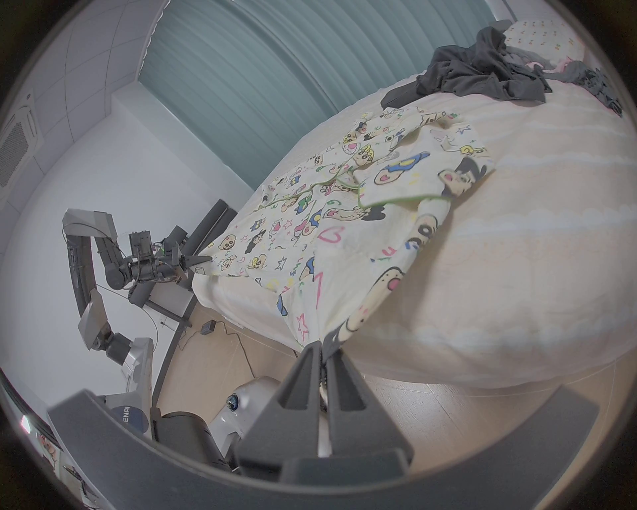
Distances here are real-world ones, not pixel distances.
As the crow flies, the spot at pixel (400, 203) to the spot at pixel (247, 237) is 378 millimetres.
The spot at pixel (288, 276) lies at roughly 200 millimetres from the camera.
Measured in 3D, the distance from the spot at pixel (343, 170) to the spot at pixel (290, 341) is 283 millimetres.
